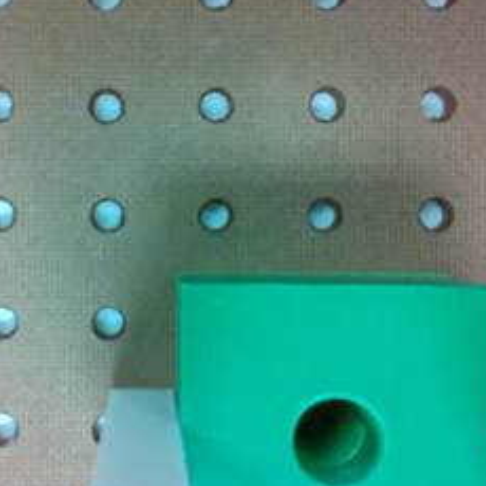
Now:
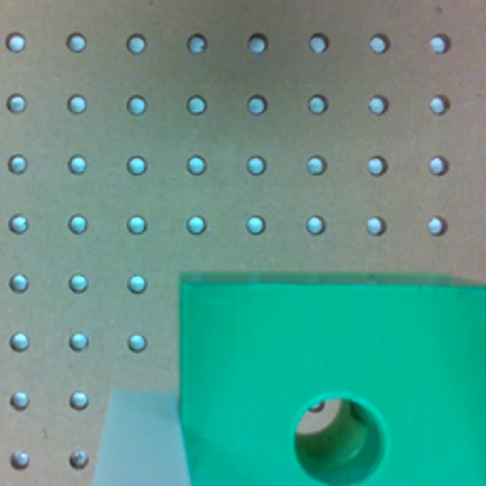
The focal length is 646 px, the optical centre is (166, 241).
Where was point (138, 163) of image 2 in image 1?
[109, 103]
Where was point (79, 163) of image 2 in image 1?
[0, 103]
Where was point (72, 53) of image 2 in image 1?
out of view
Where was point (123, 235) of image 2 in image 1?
[82, 235]
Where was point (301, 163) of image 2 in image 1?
[408, 101]
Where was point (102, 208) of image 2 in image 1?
[43, 184]
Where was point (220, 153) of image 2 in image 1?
[260, 82]
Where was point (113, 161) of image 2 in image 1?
[62, 99]
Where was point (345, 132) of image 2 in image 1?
out of view
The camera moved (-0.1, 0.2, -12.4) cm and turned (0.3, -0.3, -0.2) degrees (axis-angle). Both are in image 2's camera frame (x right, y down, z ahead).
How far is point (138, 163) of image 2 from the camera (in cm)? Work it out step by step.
Match in image 1: (109, 103)
Lens distortion: small
With the camera's turn undone = (109, 103) rotated by (-0.3, 0.3, 0.2) degrees = (113, 106)
Shift in y = 106 − 163 = -57 px
Pixels from centre = 106 − 241 = -135 px
Depth = (focal length × move down − pixels from centre × move ahead) / shift = (646 × 0.2 − (-135) × (-12.4)) / (-57) = (129.2 − 1674) / (-57) = -1544.8 / (-57) = 27.1 cm
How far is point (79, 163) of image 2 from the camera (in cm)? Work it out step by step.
Match in image 1: (0, 103)
Lens distortion: small
With the camera's turn undone = (0, 103) rotated by (-0.3, 0.3, 0.2) degrees = (4, 106)
Shift in x = 4 − 79 = -75 px
Pixels from centre = 4 − 166 = -162 px
Depth = (focal length × move right − pixels from centre × move ahead) / shift = (646 × (-0.1) − (-162) × (-12.4)) / (-75) = (-64.6 − 2008.8) / (-75) = -2073.4 / (-75) = 27.6 cm
